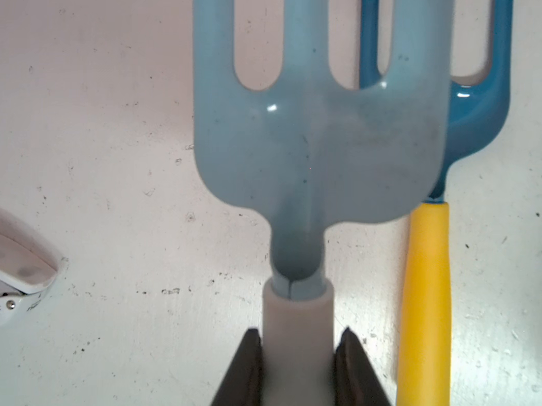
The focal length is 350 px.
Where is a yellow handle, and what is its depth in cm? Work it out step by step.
Position in the image: (427, 313)
Edge pixels: (401, 316), (450, 317)
Apparent span = √((450 − 401)² + (317 − 316)²) = 49 px
Physical span ≈ 2.3 cm
Depth = focal length × physical span / apparent span = 350 × 2.3 / 49 = 16.4 cm
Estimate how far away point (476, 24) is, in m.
0.171
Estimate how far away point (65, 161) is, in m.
0.211
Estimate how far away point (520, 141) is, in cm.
17.1
